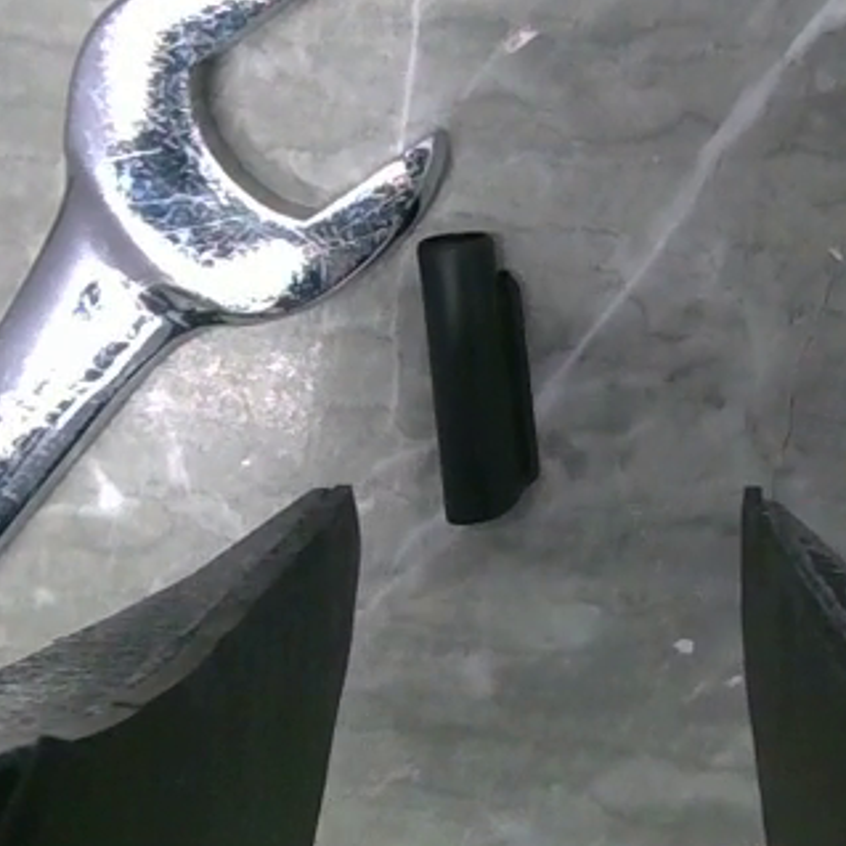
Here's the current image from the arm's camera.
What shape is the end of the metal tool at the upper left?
It is an open, U-shaped jaw with two prongs.
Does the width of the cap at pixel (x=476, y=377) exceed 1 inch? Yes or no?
No
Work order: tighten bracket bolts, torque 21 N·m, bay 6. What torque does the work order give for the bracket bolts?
The work order gives a torque of 21 N·m.
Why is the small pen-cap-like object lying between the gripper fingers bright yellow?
It isn't yellow; it's black.
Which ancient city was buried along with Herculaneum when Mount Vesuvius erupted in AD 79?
Pompeii was buried along with Herculaneum in that eruption.
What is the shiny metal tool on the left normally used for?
It is normally used for gripping and turning nuts and bolts.
